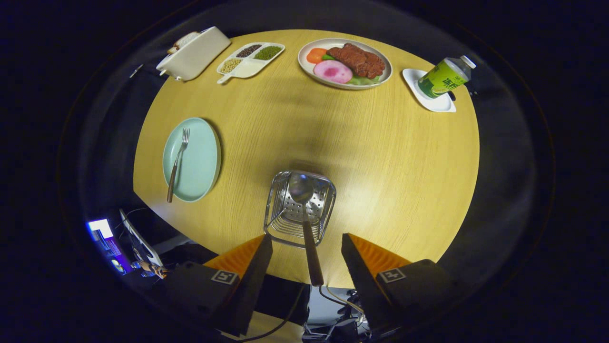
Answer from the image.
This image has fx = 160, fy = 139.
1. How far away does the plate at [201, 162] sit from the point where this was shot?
28.5 centimetres
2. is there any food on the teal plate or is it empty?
No food on it, just a fork lying across it.
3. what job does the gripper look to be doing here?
It seems to be handling or about to grab the dark-handled utensil resting in the metal tray, likely for a food serving or cooking task.
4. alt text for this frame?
Wrist-camera view of a wooden table set with food, dishes, a bottle and a metal utensil in front of a gripper.
